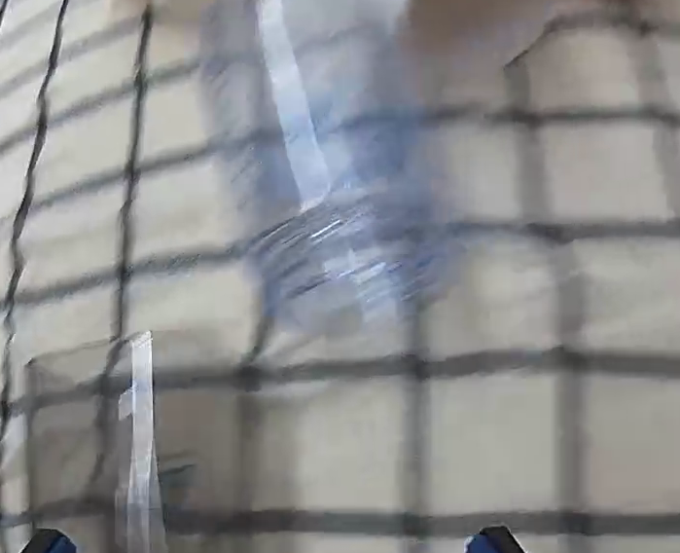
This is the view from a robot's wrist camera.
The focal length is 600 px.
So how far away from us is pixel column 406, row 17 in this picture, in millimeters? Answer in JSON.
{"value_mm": 198}
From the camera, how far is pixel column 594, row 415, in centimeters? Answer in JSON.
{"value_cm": 17.8}
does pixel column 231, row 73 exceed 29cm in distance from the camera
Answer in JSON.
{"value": false}
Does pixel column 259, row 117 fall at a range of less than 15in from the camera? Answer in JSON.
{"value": true}
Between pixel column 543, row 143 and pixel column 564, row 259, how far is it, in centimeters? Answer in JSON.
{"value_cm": 4.9}
